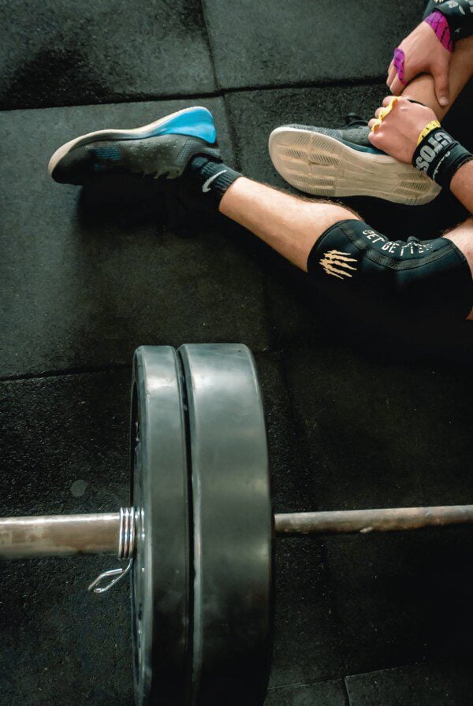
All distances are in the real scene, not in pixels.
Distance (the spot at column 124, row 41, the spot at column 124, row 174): 30cm
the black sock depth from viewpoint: 152cm
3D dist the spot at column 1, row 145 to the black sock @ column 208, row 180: 37cm
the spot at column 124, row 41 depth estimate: 167cm
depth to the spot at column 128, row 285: 153cm
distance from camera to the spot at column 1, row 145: 158cm
